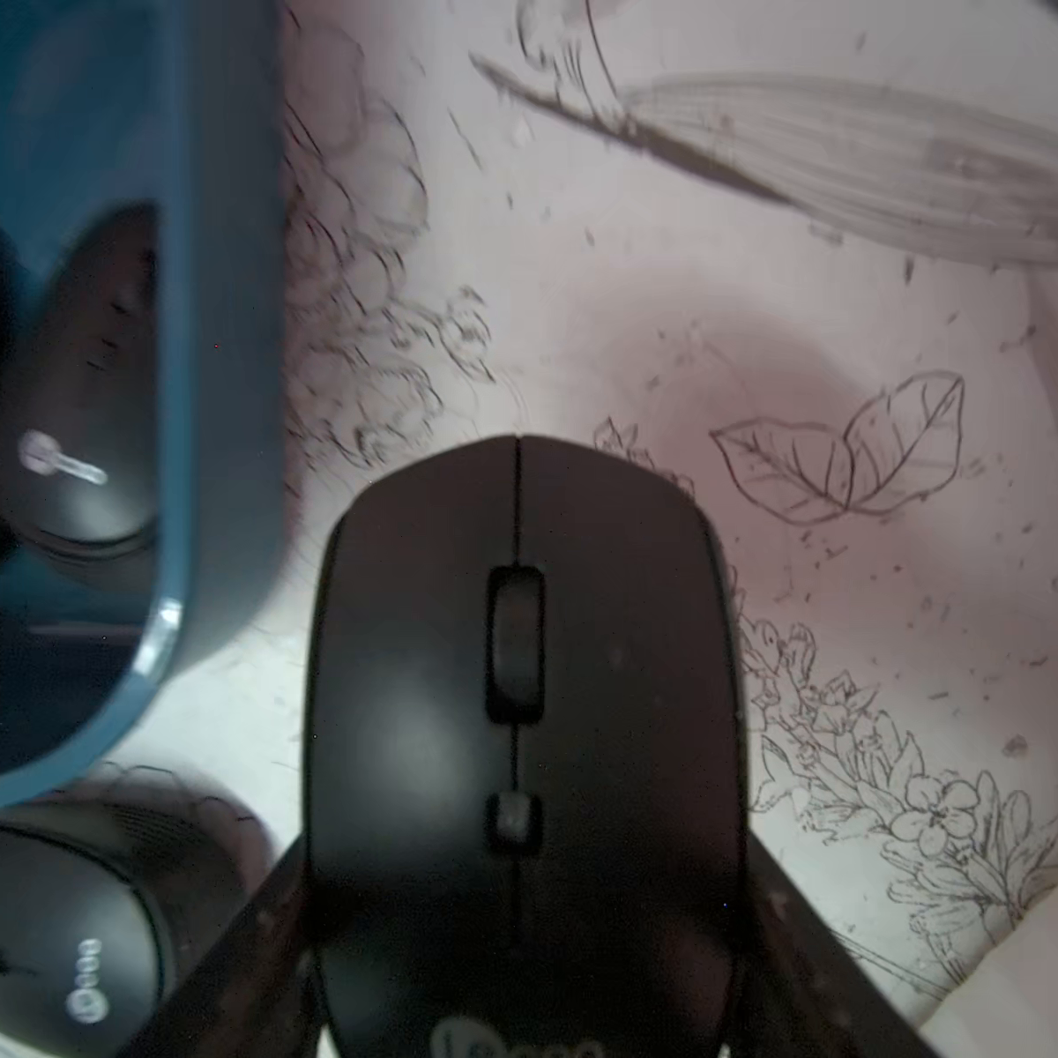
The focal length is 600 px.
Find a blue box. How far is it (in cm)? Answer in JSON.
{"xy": [12, 112], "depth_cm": 17.5}
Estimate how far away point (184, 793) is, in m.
0.180
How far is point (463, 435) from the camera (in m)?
0.170
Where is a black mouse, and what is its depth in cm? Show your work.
Location: (524, 747)
Opposite edges: (305, 747), (741, 747)
Size in the image = 741 - 305 = 436 px
Actual size ≈ 5.3 cm
Distance from the camera = focal length × actual size / size in the image = 600 × 5.3 / 436 = 7.3 cm
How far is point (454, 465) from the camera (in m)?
0.077
